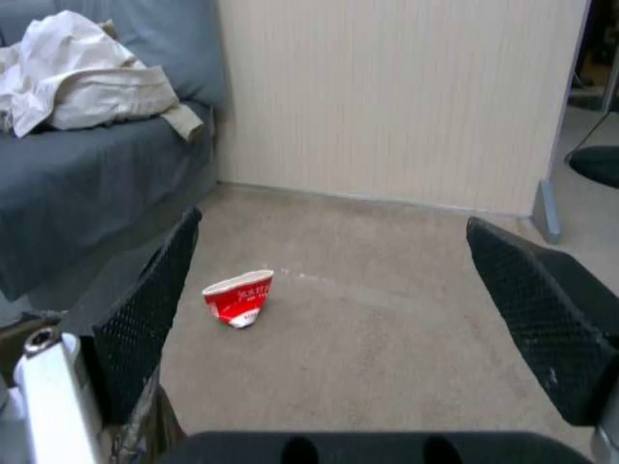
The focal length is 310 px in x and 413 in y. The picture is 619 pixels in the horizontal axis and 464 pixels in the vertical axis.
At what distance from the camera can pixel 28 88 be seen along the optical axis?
85.0 centimetres

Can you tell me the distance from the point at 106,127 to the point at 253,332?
60.8 centimetres

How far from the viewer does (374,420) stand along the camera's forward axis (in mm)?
536

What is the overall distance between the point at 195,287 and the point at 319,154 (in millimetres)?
578

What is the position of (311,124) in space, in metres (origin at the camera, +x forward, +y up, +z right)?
(1.144, 0.294, 0.001)

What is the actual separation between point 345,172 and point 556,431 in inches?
32.18

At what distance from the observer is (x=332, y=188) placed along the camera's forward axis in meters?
1.201

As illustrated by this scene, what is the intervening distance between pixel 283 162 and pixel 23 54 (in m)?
0.781

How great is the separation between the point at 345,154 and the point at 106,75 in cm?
74.6

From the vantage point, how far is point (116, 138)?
827 millimetres

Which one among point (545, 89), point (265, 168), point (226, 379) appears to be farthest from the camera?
point (265, 168)

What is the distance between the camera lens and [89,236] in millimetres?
746

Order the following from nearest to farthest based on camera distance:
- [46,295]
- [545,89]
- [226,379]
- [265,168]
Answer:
[226,379], [46,295], [545,89], [265,168]

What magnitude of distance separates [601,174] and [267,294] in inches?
53.36

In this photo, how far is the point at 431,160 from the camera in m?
1.068

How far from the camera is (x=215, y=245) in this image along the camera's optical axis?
979 millimetres

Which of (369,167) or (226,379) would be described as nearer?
(226,379)

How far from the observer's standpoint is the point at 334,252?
3.036ft

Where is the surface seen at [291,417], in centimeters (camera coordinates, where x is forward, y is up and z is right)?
(54.4, -23.9, -3.4)

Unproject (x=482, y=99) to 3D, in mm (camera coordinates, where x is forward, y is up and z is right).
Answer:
(971, 308, 527)

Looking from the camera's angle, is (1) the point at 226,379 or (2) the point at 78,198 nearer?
(1) the point at 226,379

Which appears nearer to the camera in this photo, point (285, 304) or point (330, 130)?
point (285, 304)

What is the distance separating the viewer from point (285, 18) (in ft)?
3.451
